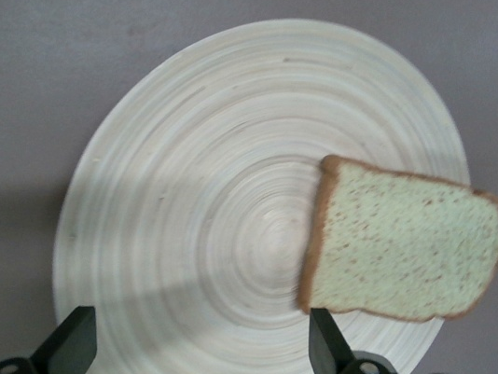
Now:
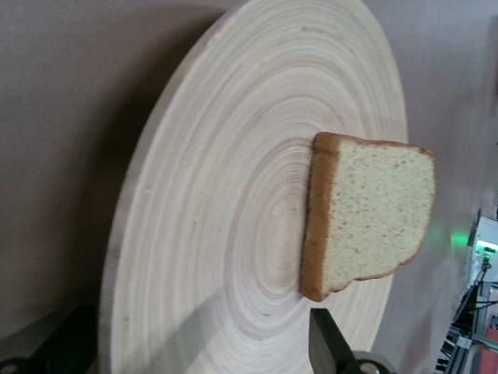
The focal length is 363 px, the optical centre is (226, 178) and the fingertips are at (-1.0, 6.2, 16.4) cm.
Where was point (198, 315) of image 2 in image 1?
[162, 275]
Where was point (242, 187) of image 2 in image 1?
[222, 185]
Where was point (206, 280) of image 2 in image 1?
[174, 247]
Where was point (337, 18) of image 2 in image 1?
[333, 50]
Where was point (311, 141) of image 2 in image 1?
[319, 161]
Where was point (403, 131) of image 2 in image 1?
[461, 167]
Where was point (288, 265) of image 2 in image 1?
[282, 271]
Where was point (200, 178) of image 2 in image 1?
[165, 166]
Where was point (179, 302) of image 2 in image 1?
[139, 255]
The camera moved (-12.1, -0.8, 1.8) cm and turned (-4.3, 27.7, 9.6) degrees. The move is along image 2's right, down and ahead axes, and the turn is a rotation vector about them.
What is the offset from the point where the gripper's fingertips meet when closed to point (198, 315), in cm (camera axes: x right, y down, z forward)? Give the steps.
Match in image 1: (162, 275)
Lens distortion: small
With the camera's turn undone = (162, 275) rotated by (4.3, -27.7, -9.6) degrees = (-29, 292)
Parallax in x = -29 - 198 = -227 px
Pixels from centre = -29 - 226 = -255 px
Depth = (focal length * move right - pixels from centre * move ahead) / parallax = (363 * (-12.1) - (-255) * 1.8) / (-227) = (-4392.3 - (-459)) / (-227) = -3933.3 / (-227) = 17.3 cm
Right of the camera = (x - centre x) * depth / focal length = (198 - 226) * 17.3 / 363 = -1.3 cm
Down from the camera = (y - centre y) * depth / focal length = (315 - 178) * 17.3 / 363 = 6.5 cm
From the fingertips = (right, down, depth) - fingertips = (-1.3, 6.5, 17.3) - (-1.0, 6.2, 16.4) = (-0.3, 0.3, 0.9) cm
Between the fingers? maybe
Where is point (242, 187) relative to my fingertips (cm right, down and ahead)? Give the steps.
Match in image 1: (222, 185)
Lens distortion: small
With the camera's turn undone = (222, 185) rotated by (4.3, -27.7, -9.6) degrees = (30, 173)
Parallax in x = 30 - 242 = -212 px
Pixels from centre = 30 - 226 = -196 px
Depth = (focal length * move right - pixels from centre * move ahead) / parallax = (363 * (-12.1) - (-196) * 1.8) / (-212) = (-4392.3 - (-352.8)) / (-212) = -4039.5 / (-212) = 19.1 cm
Right of the camera = (x - centre x) * depth / focal length = (242 - 226) * 19.1 / 363 = 0.8 cm
Down from the camera = (y - centre y) * depth / focal length = (187 - 178) * 19.1 / 363 = 0.5 cm
From the fingertips = (right, down, depth) - fingertips = (0.8, 0.5, 19.1) - (-1.0, 6.2, 16.4) = (1.8, -5.7, 2.7) cm
Between the fingers? no
